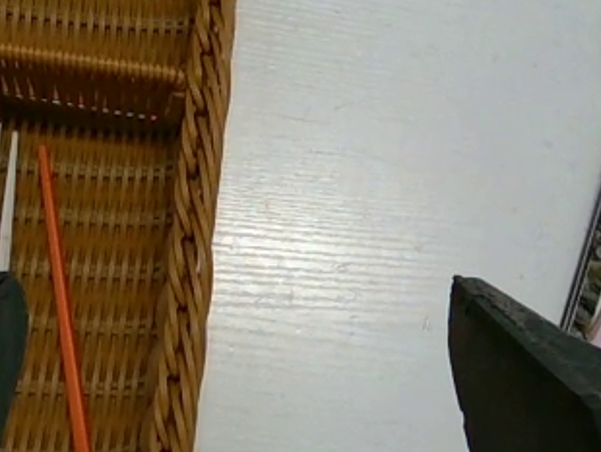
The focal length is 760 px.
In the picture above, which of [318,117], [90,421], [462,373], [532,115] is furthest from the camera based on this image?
[532,115]

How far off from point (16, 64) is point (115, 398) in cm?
14.7

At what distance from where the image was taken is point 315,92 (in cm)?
39.1

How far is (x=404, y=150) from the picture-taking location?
15.54 inches

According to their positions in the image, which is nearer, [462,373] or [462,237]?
[462,373]

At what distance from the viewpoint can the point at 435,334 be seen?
0.376 m

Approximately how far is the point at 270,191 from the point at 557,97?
0.171 m

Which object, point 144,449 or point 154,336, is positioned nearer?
point 144,449

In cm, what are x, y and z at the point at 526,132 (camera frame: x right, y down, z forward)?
(12.1, -5.0, 41.3)

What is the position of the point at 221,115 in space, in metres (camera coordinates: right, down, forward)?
(-0.033, -0.046, 0.314)

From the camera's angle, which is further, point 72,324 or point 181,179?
point 72,324

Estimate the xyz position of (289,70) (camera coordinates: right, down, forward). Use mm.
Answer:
(-6, -80, 391)

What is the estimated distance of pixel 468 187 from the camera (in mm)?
398

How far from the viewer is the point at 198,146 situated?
307mm

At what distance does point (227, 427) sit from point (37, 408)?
0.275 feet

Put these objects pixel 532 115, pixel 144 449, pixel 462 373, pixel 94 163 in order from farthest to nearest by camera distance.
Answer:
pixel 532 115
pixel 94 163
pixel 144 449
pixel 462 373

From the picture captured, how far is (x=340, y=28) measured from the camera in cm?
40.3

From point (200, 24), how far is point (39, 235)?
0.119 m

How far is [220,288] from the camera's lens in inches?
14.09

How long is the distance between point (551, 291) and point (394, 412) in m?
0.104

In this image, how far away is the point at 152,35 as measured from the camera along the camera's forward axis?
369 millimetres

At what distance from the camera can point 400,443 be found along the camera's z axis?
36.0 centimetres

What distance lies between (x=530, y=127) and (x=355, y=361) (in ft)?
0.526
